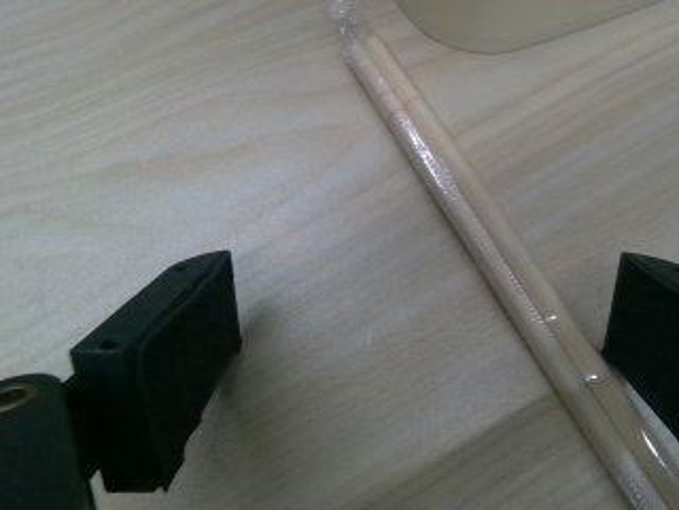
Determine the distance from pixel column 660, row 404 to pixel column 457, row 375. In metres, please. Number only.
Answer:
0.04
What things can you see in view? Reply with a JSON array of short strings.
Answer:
["pair of light wooden sticks in clear plastic wrapping", "pale rounded object at the top edge", "light wood-grain surface", "two black gripper fingers"]
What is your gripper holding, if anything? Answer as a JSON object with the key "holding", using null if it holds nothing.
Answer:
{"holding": null}
I want to know how far pixel column 105, row 32 is from the chopsticks at column 484, row 232. In metres, please. Number only.
Answer:
0.13
Give an estimate of the distance between pixel column 245, row 409 and pixel column 469, row 260. In metres, please. Number only.
Answer:
0.06
Less than 0.05 m between the lens and the chopsticks at column 484, row 232?
Answer:
no
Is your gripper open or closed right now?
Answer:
My gripper is open, with a wide gap between its two black fingers.
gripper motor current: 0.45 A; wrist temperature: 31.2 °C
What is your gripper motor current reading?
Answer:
0.45 A
